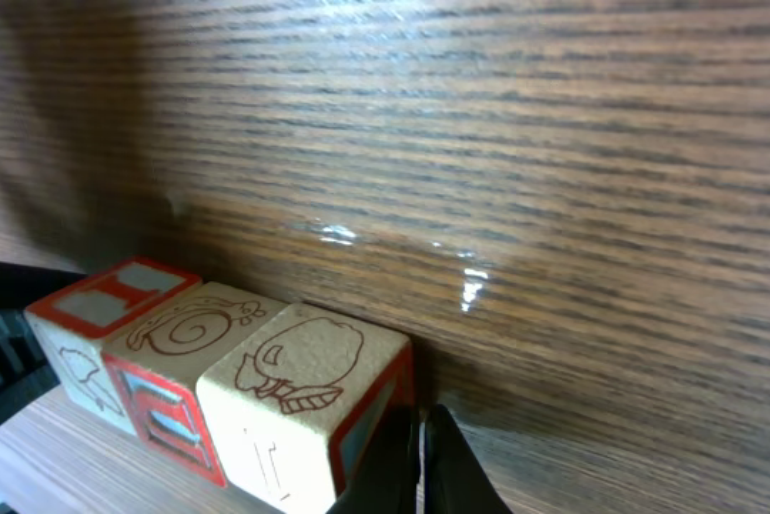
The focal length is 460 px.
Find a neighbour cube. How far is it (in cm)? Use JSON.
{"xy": [297, 393], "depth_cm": 8.1}
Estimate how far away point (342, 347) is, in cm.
9.1
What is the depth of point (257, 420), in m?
0.080
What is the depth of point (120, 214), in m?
0.126
